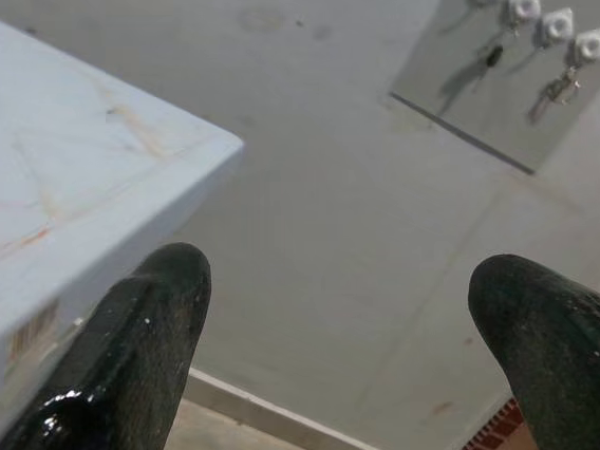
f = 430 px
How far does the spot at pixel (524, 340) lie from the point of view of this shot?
I'd say 3.1 in.
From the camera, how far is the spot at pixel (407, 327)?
Somewhere near 33.3 in.
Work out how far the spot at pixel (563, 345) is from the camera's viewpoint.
About 2.7 in.
